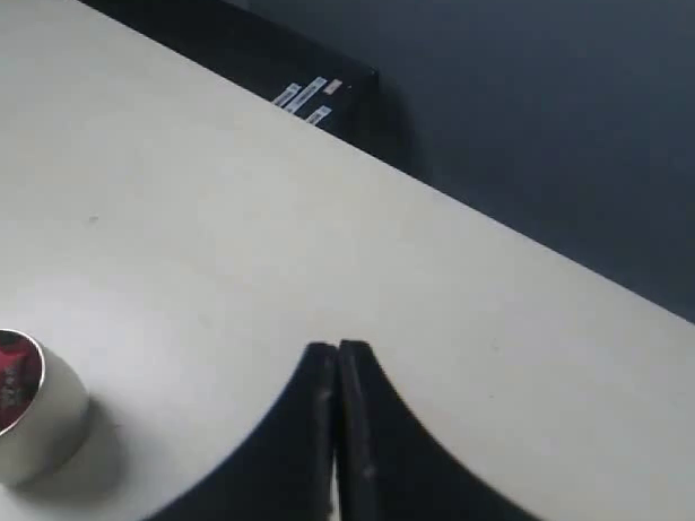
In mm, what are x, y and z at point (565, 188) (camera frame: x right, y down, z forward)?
(290, -97, 745)

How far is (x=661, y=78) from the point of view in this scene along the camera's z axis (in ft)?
1.850

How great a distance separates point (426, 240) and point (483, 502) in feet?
1.231

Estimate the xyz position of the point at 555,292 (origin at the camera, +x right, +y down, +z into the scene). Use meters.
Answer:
(0.151, 0.023, 0.411)

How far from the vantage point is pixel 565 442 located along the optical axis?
35.5 cm

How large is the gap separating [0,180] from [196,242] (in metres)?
0.185

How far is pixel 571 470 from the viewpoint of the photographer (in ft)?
1.135

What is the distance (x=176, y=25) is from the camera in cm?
88.4

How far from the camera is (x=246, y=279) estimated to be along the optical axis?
0.414 metres

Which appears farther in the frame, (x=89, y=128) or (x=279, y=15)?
(x=279, y=15)

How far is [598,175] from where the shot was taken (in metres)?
0.698

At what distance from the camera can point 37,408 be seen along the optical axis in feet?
0.953

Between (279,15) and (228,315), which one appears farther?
(279,15)

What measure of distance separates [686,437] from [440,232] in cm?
20.8

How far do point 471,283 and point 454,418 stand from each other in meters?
0.102

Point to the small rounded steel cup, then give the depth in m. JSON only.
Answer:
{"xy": [22, 420], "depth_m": 0.282}

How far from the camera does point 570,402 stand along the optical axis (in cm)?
36.8
